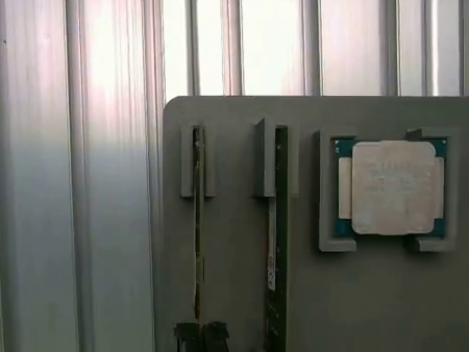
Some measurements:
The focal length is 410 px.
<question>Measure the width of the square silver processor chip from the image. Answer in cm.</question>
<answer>4</answer>
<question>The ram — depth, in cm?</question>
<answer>19</answer>
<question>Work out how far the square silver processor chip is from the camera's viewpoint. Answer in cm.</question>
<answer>19</answer>
